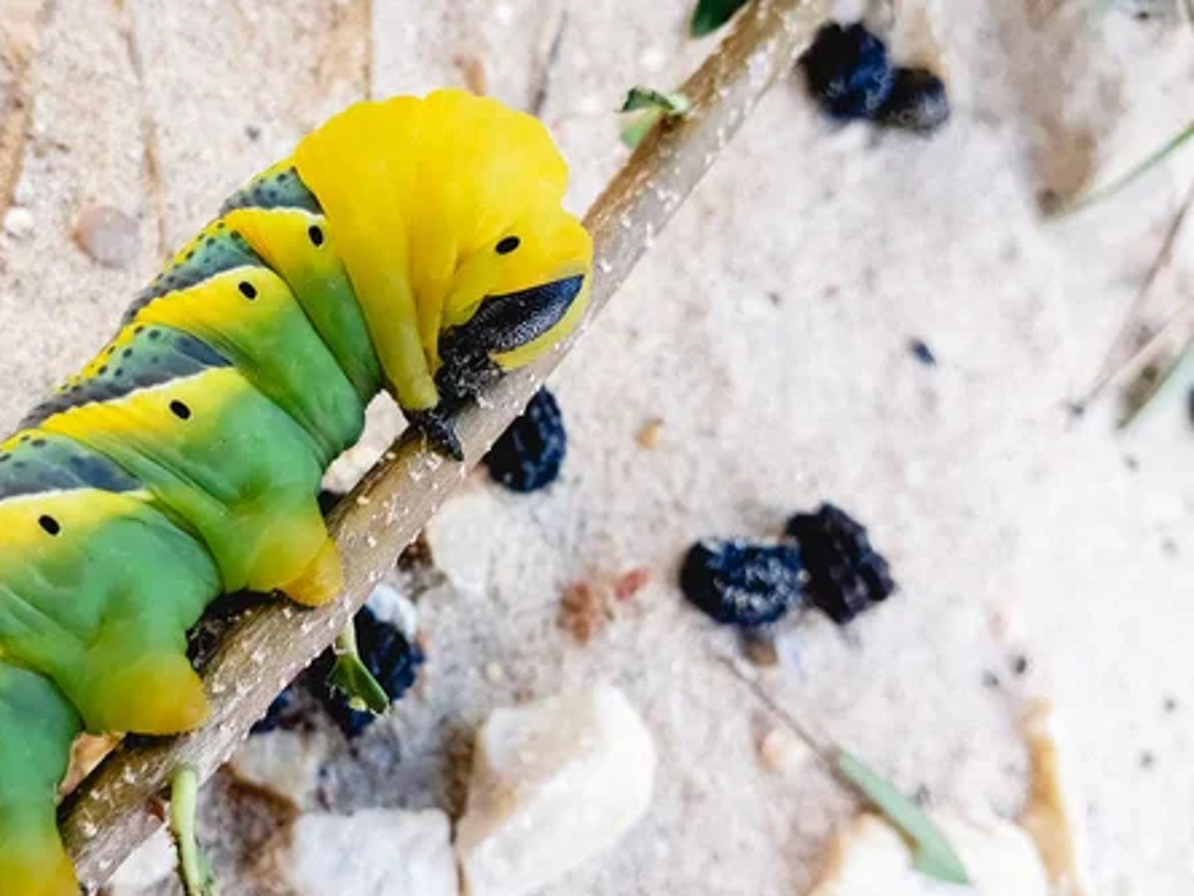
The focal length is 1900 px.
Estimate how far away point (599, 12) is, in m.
0.158
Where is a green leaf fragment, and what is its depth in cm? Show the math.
Position in the image: (908, 822)
Edge pixels: (841, 752), (967, 883)
Size in pixels = √((967 - 841)² + (883 - 752)²) = 182 px
Physical size ≈ 1.3 cm
Distance = focal length · physical size / size in pixels = 1900 · 1.3 / 182 = 13.6 cm
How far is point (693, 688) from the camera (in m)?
0.141
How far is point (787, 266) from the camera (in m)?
0.157
